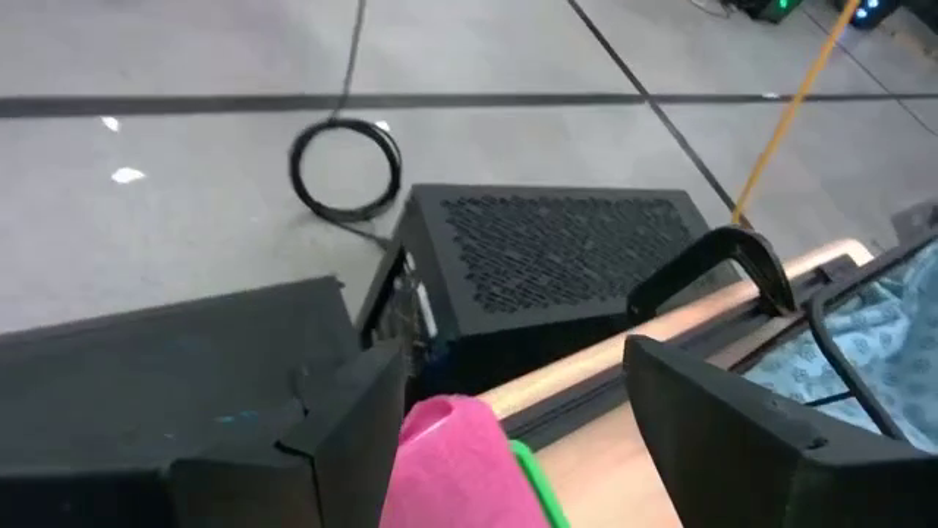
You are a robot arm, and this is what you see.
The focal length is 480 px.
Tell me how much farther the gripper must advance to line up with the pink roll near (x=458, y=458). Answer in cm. 3.6 centimeters
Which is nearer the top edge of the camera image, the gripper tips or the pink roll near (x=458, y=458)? the gripper tips
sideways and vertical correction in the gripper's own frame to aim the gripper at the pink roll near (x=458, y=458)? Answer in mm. 15 millimeters to the left, then 62 millimeters down
